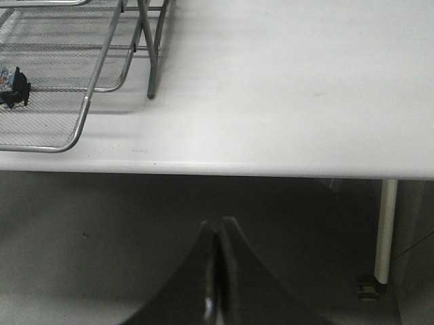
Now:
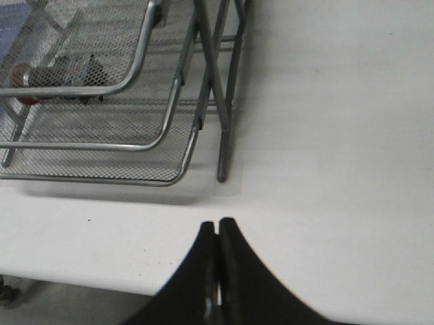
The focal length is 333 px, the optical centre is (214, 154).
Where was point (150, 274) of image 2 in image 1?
[97, 155]
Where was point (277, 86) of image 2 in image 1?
[191, 42]
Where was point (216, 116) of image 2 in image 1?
[147, 58]
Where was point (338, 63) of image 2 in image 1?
[232, 29]
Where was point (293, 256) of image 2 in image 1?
[198, 138]
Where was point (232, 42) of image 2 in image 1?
[159, 11]
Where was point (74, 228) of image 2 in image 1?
[34, 131]
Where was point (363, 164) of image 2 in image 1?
[245, 87]
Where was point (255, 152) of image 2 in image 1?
[175, 81]
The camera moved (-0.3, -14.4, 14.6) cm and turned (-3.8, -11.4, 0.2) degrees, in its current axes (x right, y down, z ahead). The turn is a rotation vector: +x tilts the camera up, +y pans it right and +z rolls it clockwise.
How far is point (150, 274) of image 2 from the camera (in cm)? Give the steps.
Match in image 1: (97, 155)
Lens distortion: small
Without the rotation = (97, 155) rotated by (3.8, 11.4, -0.2) degrees = (167, 134)
Shift in y = 134 - 274 = -140 px
Pixels from centre = 134 - 154 = -20 px
Depth = (focal length · move down - pixels from centre · move ahead) / shift = (333 · (-14.4) - (-20) · 14.6) / (-140) = (-4795.2 - (-292)) / (-140) = -4503.2 / (-140) = 32.2 cm
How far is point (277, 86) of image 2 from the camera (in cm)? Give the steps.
Match in image 1: (191, 42)
Lens distortion: small
Without the rotation = (191, 42) rotated by (3.8, 11.4, -0.2) degrees = (257, 16)
Shift in y = 16 - 86 = -70 px
Pixels from centre = 16 - 154 = -138 px
Depth = (focal length · move down - pixels from centre · move ahead) / shift = (333 · (-14.4) - (-138) · 14.6) / (-70) = (-4795.2 - (-2014.8)) / (-70) = -2780.4 / (-70) = 39.7 cm
